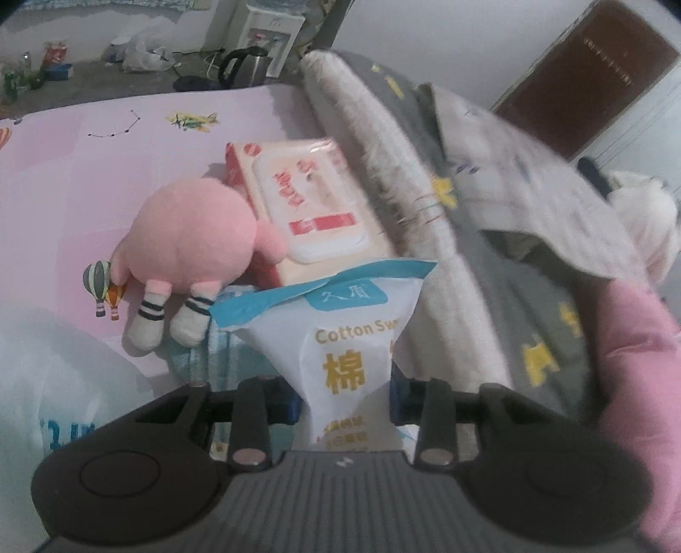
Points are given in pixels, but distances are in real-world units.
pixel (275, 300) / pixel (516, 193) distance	38.7 centimeters
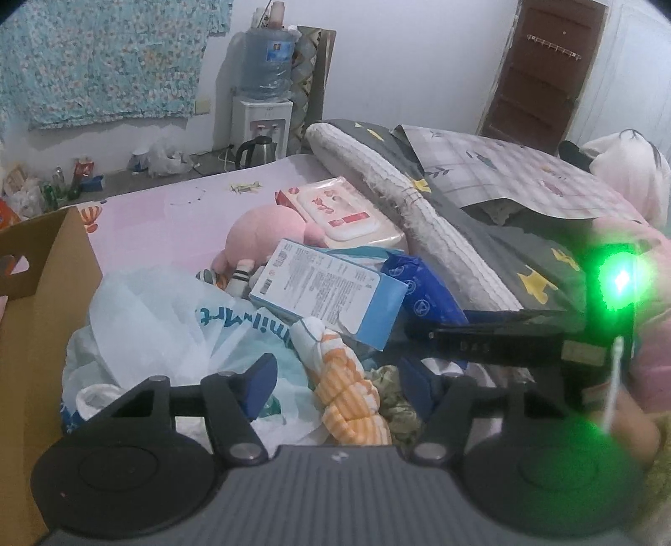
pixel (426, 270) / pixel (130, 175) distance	172.4 centimeters
